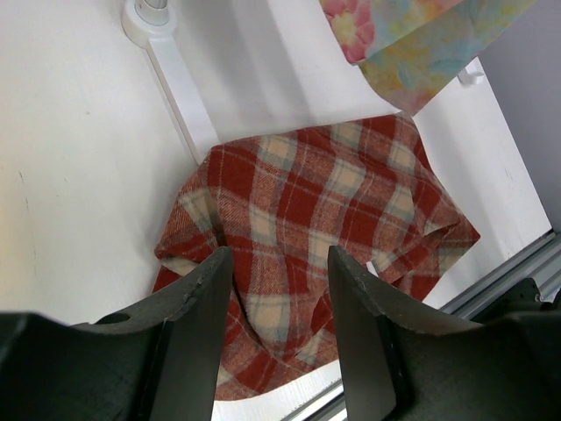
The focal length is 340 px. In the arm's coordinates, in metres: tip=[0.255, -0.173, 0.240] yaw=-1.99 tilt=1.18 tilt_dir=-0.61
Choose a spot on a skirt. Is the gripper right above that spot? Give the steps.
Skirt: pixel (307, 202)
Spot straight below the gripper: (188, 280)
Error right in the image ≈ 0.122 m
Error up in the image ≈ 0.088 m
Image right, in the arm's axes = (cos(yaw), sin(yaw)) = (cos(-1.99), sin(-1.99)) = (-0.407, -0.913)
Image up, in the arm's axes = (-sin(yaw), cos(yaw)) = (0.913, -0.407)
Move = error right * image right + error up * image up = 0.122 * (-0.407, -0.913) + 0.088 * (0.913, -0.407) = (0.031, -0.147) m
New position = tip + move = (0.255, -0.173) + (0.031, -0.147) = (0.286, -0.320) m
Length of the move = sqrt(0.031^2 + (-0.147)^2) = 0.150 m
Lined up (within 0.02 m)? 0.150 >= 0.02, so no
